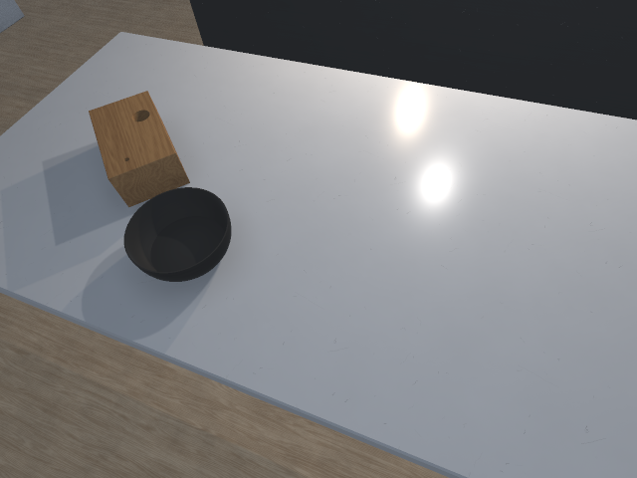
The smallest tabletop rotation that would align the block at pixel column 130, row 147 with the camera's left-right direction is 63 degrees.
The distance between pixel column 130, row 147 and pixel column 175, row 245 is 0.138 meters.
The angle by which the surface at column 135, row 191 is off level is 90 degrees.
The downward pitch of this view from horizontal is 56 degrees.
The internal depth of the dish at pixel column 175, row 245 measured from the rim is 0.039 meters.
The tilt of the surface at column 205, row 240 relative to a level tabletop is 0 degrees.
